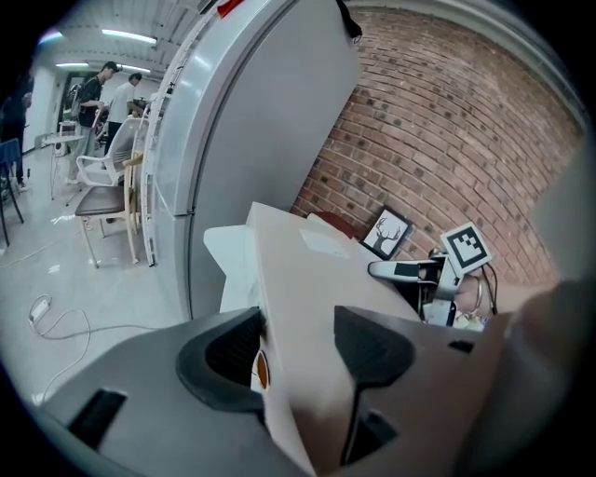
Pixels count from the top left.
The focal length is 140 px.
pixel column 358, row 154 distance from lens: 588 mm
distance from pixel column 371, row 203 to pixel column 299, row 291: 632 mm
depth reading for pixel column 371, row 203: 602 mm
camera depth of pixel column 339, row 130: 605 mm
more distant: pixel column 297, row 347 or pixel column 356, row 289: pixel column 356, row 289
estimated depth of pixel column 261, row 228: 151 mm
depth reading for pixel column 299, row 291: 112 mm
